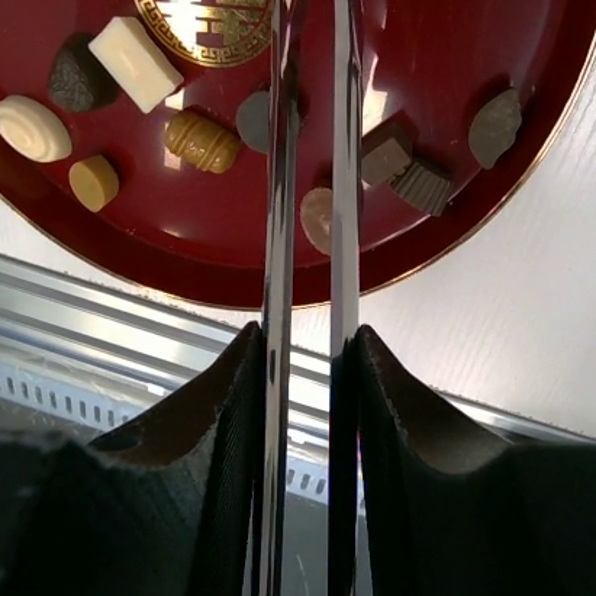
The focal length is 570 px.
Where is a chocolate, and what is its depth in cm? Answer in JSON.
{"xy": [80, 84], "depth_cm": 25.1}
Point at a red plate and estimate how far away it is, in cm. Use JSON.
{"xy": [480, 5], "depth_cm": 21.5}
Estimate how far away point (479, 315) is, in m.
0.293
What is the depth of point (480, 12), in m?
0.216
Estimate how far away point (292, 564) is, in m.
0.446
